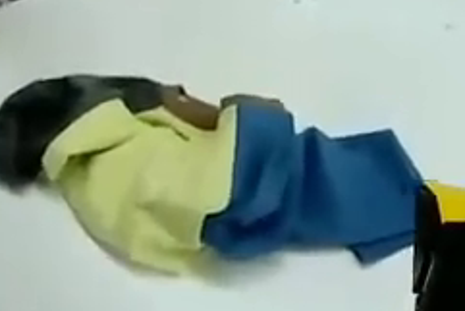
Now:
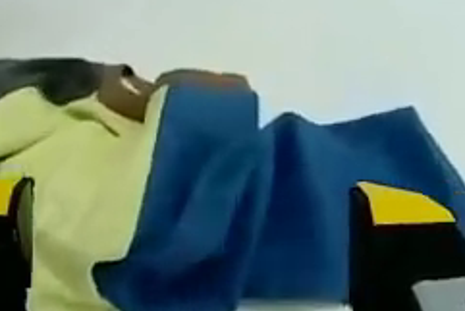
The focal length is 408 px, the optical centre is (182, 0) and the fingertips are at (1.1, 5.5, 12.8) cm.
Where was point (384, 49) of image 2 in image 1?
[374, 87]
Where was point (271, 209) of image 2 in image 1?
[304, 187]
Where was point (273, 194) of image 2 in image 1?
[305, 177]
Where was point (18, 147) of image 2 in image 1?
[112, 144]
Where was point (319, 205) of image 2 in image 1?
[333, 187]
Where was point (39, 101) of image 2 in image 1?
[123, 110]
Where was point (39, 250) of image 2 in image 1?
[152, 212]
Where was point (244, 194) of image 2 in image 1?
[289, 176]
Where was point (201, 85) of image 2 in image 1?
[257, 106]
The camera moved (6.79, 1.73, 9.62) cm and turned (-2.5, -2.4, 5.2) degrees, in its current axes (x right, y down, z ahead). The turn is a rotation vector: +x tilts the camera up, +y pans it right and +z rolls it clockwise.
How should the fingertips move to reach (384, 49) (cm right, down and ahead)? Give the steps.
Same point in image 1: (374, 87)
Lens distortion: too large to triangulate
Depth ≈ 28.2 cm
Right of the camera ≈ 15.3 cm
Down from the camera ≈ 3.7 cm
From the fingertips = (right, down, depth) - fingertips = (15.3, 3.7, 28.2) - (1.1, 5.5, 12.8) = (14.2, -1.8, 15.4) cm
Between the fingers? no
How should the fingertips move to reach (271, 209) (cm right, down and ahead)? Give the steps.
Same point in image 1: (304, 187)
Lens distortion: too large to triangulate
Depth ≈ 17.2 cm
Right of the camera ≈ 4.2 cm
Down from the camera ≈ 9.9 cm
From the fingertips = (right, down, depth) - fingertips = (4.2, 9.9, 17.2) - (1.1, 5.5, 12.8) = (3.1, 4.4, 4.4) cm
Between the fingers? no
